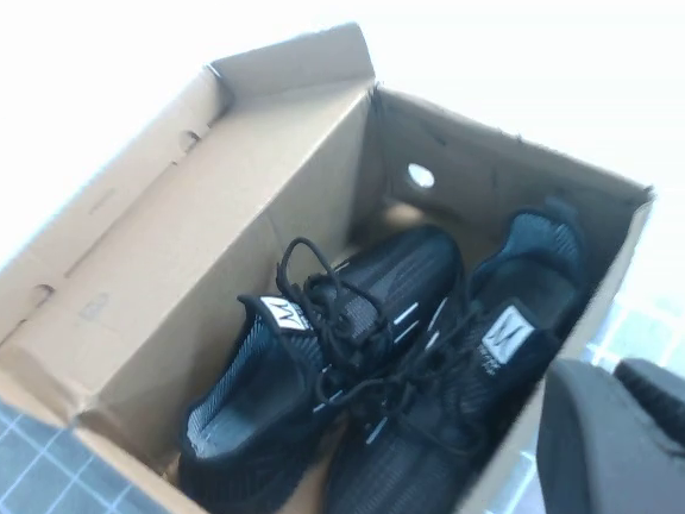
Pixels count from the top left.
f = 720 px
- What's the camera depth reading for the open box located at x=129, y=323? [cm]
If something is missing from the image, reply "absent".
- 47 centimeters
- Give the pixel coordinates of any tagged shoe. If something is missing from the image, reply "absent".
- x=295, y=394
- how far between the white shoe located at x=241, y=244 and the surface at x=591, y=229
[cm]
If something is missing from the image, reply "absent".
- absent
